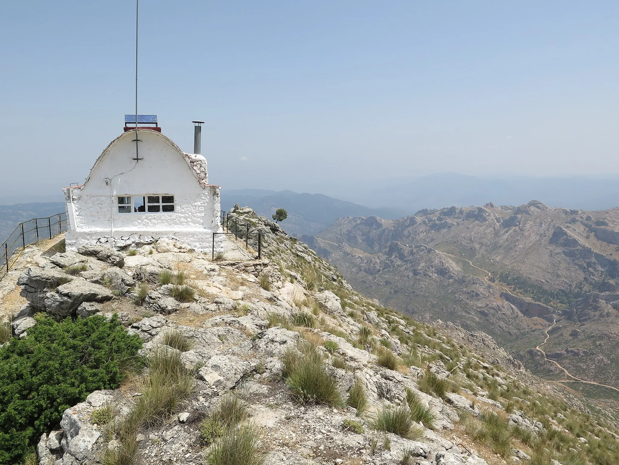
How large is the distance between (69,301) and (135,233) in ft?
33.2

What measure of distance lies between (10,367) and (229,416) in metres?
3.77

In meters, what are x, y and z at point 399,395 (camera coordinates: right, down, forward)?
(2.08, 3.77, 7.95)

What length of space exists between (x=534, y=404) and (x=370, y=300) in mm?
14836

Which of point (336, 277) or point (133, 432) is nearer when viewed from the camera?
point (133, 432)

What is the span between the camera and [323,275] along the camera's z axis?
28.8m

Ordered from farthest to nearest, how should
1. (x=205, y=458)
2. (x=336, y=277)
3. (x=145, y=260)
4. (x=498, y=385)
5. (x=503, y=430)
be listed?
1. (x=336, y=277)
2. (x=498, y=385)
3. (x=145, y=260)
4. (x=503, y=430)
5. (x=205, y=458)

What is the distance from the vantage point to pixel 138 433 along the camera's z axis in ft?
16.5

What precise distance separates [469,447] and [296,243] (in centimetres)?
3291

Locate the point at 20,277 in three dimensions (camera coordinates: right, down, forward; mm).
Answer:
(-8330, 1302, 9891)

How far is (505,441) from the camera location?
7.57 meters

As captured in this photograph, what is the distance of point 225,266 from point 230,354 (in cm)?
878

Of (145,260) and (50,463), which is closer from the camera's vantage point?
(50,463)

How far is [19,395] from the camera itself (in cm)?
547

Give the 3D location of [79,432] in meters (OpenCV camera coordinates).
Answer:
(-3.26, 2.83, 4.87)

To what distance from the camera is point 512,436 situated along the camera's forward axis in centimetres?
878

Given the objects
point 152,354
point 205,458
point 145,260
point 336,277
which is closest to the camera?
point 205,458

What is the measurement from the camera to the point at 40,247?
66.4 feet

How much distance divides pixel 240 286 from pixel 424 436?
29.1 ft

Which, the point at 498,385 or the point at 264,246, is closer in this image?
the point at 498,385

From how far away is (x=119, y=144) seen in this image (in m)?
18.1

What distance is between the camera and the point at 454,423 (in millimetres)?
8039

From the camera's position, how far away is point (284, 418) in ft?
18.5
